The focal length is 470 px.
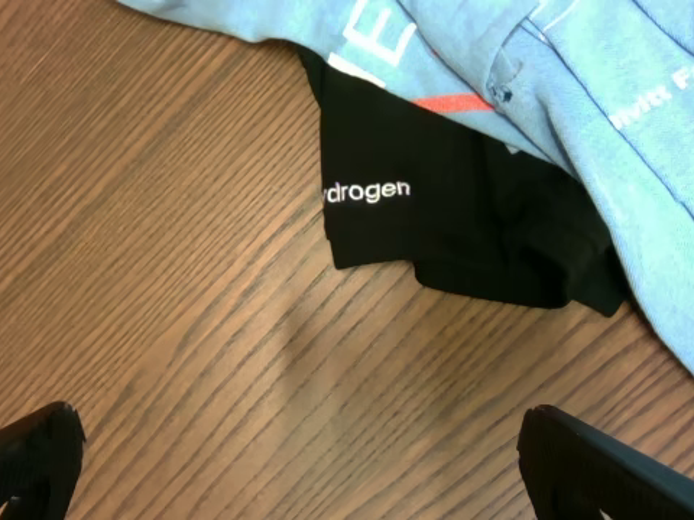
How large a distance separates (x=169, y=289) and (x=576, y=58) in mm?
215

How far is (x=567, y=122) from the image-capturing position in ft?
0.65

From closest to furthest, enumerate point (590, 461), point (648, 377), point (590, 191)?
point (590, 461) < point (590, 191) < point (648, 377)

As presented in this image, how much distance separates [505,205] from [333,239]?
7.8 centimetres

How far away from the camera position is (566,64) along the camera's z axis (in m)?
0.20

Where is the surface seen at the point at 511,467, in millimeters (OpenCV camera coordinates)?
(75, 96, 224)

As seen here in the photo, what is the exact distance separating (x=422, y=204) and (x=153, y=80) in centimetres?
16.1

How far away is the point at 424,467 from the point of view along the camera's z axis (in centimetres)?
22.7

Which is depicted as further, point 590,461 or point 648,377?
point 648,377

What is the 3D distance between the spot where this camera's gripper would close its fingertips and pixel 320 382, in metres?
0.14

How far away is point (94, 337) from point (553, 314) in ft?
0.76

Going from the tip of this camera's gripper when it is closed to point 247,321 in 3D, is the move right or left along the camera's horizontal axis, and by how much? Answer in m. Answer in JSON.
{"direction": "left", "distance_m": 0.041}

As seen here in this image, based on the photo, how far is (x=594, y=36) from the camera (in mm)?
199

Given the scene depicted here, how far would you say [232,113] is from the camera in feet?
0.80

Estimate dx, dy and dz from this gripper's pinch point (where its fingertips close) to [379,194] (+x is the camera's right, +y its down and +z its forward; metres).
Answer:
(0.024, -0.065, 0.126)

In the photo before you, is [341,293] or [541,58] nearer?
[541,58]

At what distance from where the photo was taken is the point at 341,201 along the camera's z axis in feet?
0.73

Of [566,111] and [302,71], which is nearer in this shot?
[566,111]

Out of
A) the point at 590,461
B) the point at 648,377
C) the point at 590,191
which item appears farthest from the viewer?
the point at 648,377

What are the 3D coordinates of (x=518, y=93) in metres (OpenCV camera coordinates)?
(0.071, -0.070, 0.203)

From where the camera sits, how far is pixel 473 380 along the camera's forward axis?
0.23 m

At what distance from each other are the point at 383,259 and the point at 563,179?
0.274 ft

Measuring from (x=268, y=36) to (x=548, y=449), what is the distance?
0.708 ft

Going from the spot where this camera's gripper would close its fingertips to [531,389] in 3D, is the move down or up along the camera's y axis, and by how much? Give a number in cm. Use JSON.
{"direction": "down", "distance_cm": 2.5}

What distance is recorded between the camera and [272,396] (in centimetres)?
23.4

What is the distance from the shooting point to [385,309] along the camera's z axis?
0.23 m

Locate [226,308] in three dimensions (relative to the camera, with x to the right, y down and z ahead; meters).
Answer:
(-0.063, 0.025, 0.238)
